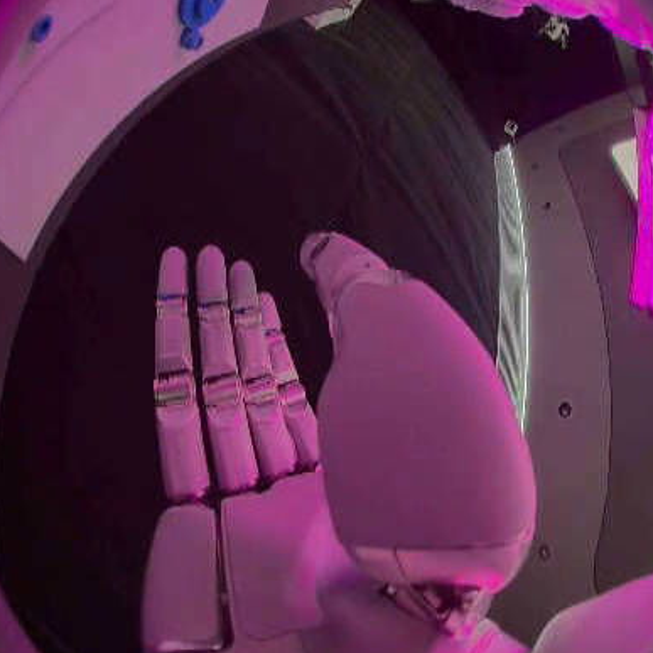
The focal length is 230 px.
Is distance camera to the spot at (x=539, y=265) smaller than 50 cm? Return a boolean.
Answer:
false
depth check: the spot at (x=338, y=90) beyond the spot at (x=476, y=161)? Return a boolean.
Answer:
false
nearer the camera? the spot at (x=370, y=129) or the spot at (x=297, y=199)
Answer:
the spot at (x=297, y=199)
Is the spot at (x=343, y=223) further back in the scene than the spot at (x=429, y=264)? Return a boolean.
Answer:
false
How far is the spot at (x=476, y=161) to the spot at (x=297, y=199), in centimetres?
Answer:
166.9 cm
